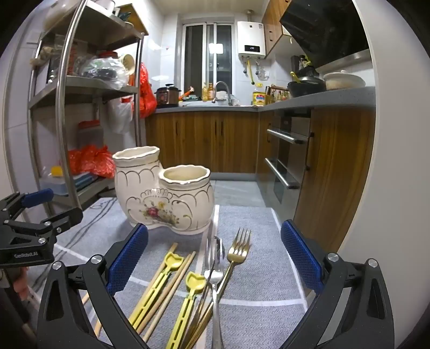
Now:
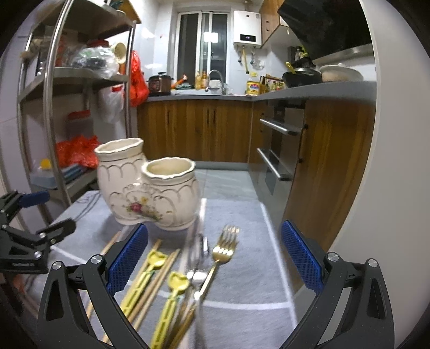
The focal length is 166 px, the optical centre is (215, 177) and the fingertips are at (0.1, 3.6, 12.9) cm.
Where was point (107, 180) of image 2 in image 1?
[125, 185]
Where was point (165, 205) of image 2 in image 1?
[183, 209]
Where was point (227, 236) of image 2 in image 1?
[241, 239]
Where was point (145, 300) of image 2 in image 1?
[162, 300]
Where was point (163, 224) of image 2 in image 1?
[179, 228]
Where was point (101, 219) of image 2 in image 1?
[115, 224]
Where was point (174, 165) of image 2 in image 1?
[189, 172]
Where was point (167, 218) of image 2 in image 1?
[183, 222]
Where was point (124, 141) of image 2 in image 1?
[140, 149]
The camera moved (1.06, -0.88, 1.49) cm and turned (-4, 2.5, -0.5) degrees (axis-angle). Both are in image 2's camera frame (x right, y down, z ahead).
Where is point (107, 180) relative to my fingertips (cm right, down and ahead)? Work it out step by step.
Match in image 1: (125, 185)
Lens distortion: too large to triangulate
Estimated depth ≈ 20.5 cm
Right of the camera ≈ -15.7 cm
Down from the camera ≈ 0.4 cm
Offset = (right, down, depth) − fingertips = (-15.7, 0.4, 20.5) − (0.1, 3.6, 12.9) = (-15.8, -3.2, 7.6) cm
Is that point where the fingertips would close? no
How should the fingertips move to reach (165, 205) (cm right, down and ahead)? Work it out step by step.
Match in image 1: (183, 209)
Lens distortion: small
Corrected for the turn = (183, 209) rotated by (4, -2.5, 0.5) degrees = (176, 197)
Parallax in x = 176 − 165 = 11 px
Pixels from centre = 176 − 215 = -39 px
Depth = (focal length × move right − pixels from centre × move ahead) / parallax = (166 × 1.06 − (-39) × 1.49) / 11 = (175.96 − (-58.11)) / 11 = 234.07 / 11 = 21.3 cm
Right of the camera ≈ -6.7 cm
Down from the camera ≈ 3.8 cm
Offset = (right, down, depth) − fingertips = (-6.7, 3.8, 21.3) − (0.1, 3.6, 12.9) = (-6.8, 0.2, 8.4) cm
Is that point where the fingertips would close? no
